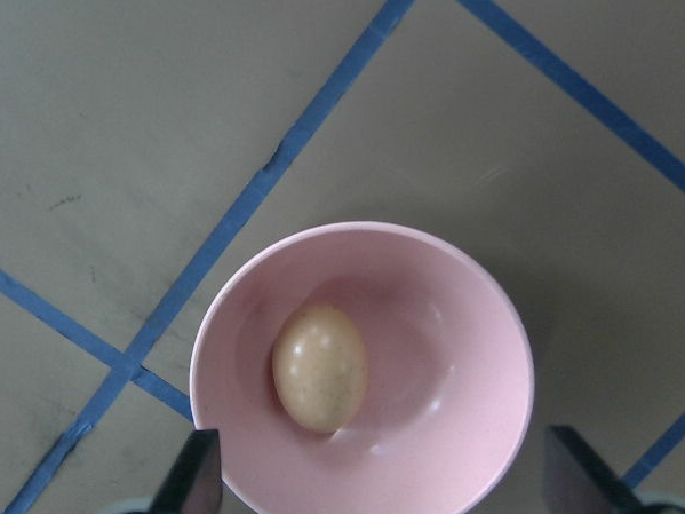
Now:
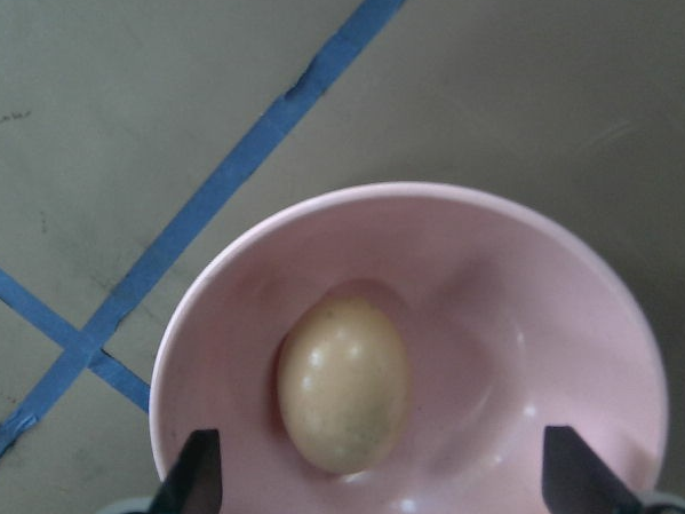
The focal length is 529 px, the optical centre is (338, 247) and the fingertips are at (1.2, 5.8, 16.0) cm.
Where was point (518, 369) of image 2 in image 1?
[442, 343]
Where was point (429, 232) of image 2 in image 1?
[369, 253]
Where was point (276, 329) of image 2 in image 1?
[269, 332]
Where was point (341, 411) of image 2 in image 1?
[319, 386]
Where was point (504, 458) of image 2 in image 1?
[439, 406]
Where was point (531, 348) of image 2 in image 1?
[448, 328]
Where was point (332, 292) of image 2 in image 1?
[307, 301]
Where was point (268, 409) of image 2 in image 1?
[269, 393]
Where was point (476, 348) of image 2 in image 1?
[412, 332]
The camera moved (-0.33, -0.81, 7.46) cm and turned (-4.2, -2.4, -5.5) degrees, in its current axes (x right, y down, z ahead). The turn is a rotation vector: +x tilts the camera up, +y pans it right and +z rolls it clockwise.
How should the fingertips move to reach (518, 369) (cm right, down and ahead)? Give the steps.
In image 1: (442, 343)
Lens distortion: small
With the camera's turn undone = (442, 343) rotated by (4.2, 2.4, 5.5) degrees = (456, 315)
Shift in x = 456 - 518 = -62 px
Pixels from centre = 456 - 338 = 118 px
Depth = (focal length * move right - pixels from centre * move ahead) / shift = (529 * (-0.33) - 118 * 7.46) / (-62) = (-174.57 - 880.28) / (-62) = -1054.85 / (-62) = 17.0 cm
Right of the camera = (x - centre x) * depth / focal length = (518 - 338) * 17.0 / 529 = 5.8 cm
Down from the camera = (y - centre y) * depth / focal length = (369 - 247) * 17.0 / 529 = 3.9 cm
Offset = (right, down, depth) - fingertips = (5.8, 3.9, 17.0) - (1.2, 5.8, 16.0) = (4.6, -1.9, 1.0) cm
If I closed now, would that point be between the fingertips? maybe
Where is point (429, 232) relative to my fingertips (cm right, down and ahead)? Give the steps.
In image 1: (369, 253)
Lens distortion: small
With the camera's turn undone = (369, 253) rotated by (4.2, 2.4, 5.5) degrees = (392, 218)
Shift in x = 392 - 429 = -37 px
Pixels from centre = 392 - 338 = 54 px
Depth = (focal length * move right - pixels from centre * move ahead) / shift = (529 * (-0.33) - 54 * 7.46) / (-37) = (-174.57 - 402.84) / (-37) = -577.41 / (-37) = 15.6 cm
Right of the camera = (x - centre x) * depth / focal length = (429 - 338) * 15.6 / 529 = 2.7 cm
Down from the camera = (y - centre y) * depth / focal length = (232 - 247) * 15.6 / 529 = -0.4 cm
Offset = (right, down, depth) - fingertips = (2.7, -0.4, 15.6) - (1.2, 5.8, 16.0) = (1.5, -6.2, -0.4) cm
If I closed now, would that point be between the fingertips? no
